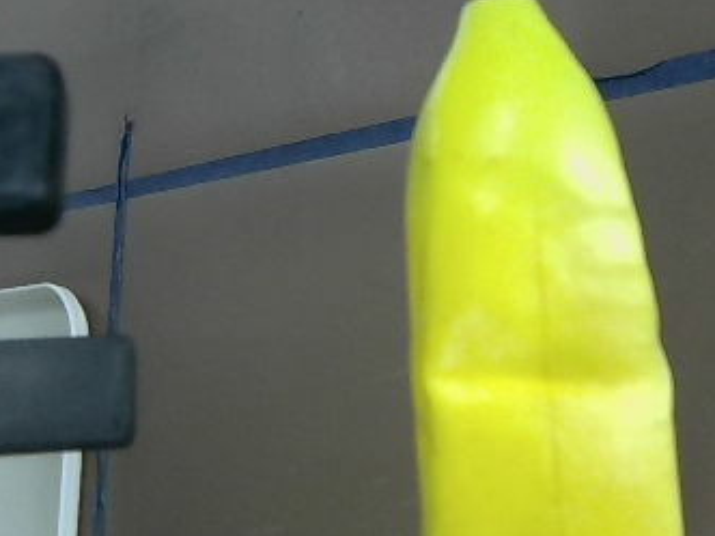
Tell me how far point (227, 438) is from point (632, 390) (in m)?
0.36

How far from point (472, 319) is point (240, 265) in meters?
0.36

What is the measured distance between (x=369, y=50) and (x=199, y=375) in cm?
17.0

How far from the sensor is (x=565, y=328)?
10.8 cm

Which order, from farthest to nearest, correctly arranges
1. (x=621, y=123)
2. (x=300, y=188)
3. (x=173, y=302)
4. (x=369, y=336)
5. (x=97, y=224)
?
(x=97, y=224) → (x=173, y=302) → (x=300, y=188) → (x=369, y=336) → (x=621, y=123)

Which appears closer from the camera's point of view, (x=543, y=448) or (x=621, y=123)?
(x=543, y=448)

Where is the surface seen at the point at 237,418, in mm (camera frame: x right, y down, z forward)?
(-52, 67, 452)

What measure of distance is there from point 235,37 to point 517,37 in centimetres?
37.9

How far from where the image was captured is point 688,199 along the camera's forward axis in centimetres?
30.9

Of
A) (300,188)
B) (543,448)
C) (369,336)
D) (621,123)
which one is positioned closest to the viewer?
(543,448)

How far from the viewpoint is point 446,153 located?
11.8cm

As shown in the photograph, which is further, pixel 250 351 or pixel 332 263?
pixel 250 351

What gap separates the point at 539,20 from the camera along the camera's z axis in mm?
126

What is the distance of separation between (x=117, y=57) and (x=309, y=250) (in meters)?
0.20

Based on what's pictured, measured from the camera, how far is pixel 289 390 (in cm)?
43.1

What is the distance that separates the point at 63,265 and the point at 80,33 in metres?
0.14

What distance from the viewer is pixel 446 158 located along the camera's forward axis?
118 millimetres

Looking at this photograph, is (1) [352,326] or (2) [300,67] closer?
(1) [352,326]

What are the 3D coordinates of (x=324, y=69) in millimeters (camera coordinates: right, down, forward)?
(-14, -87, 438)

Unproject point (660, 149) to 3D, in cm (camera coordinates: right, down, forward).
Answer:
(9.9, -3.9, 31.8)

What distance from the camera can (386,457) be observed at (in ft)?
1.27

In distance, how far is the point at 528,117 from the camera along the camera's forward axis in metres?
0.12

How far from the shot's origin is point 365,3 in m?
0.42
